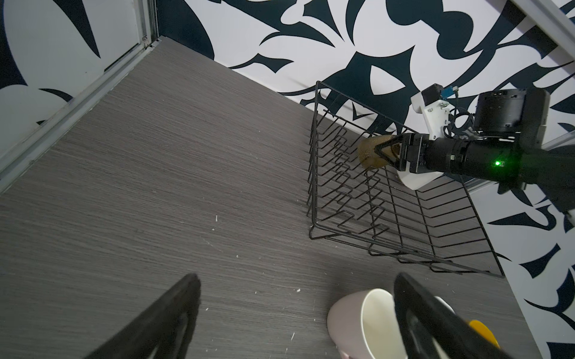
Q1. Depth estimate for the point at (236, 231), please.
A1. roughly 34.1 centimeters

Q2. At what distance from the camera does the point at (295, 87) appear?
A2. roughly 59.5 centimeters

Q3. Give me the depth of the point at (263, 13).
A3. roughly 46.5 centimeters

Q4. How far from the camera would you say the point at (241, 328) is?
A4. roughly 28.1 centimeters

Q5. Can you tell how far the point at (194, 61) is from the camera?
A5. roughly 49.1 centimeters

